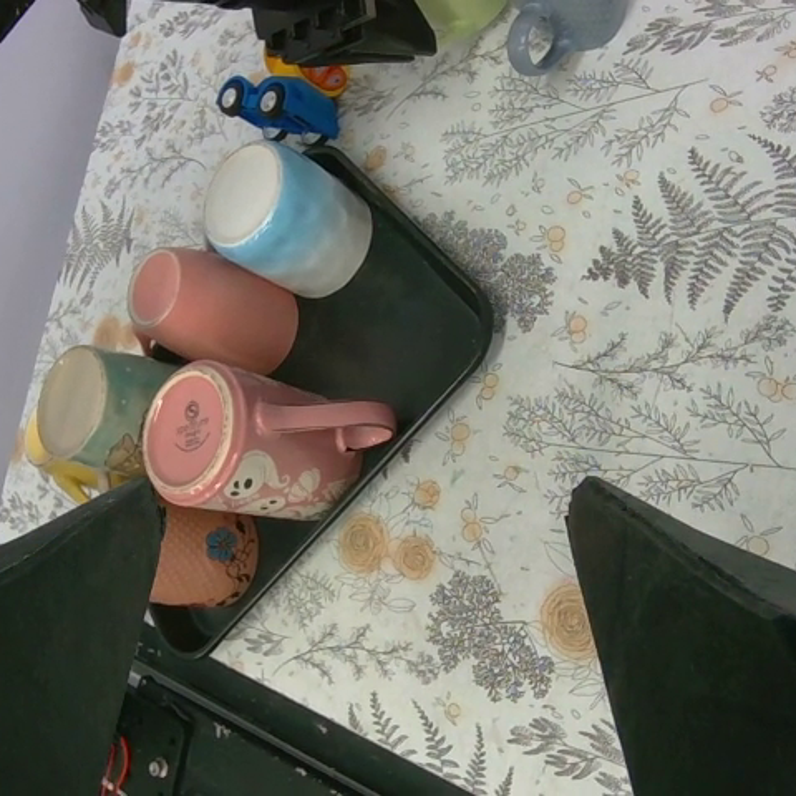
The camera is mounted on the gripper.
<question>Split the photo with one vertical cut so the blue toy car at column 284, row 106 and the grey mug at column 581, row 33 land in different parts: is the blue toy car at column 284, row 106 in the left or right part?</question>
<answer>left</answer>
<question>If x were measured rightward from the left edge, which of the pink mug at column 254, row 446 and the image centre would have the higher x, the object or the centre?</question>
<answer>the centre</answer>
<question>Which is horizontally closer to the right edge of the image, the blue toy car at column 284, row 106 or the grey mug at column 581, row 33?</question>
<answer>the grey mug</answer>
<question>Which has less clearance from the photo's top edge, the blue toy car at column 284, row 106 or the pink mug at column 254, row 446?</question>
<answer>the blue toy car</answer>
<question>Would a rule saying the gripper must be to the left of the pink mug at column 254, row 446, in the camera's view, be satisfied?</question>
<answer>no</answer>
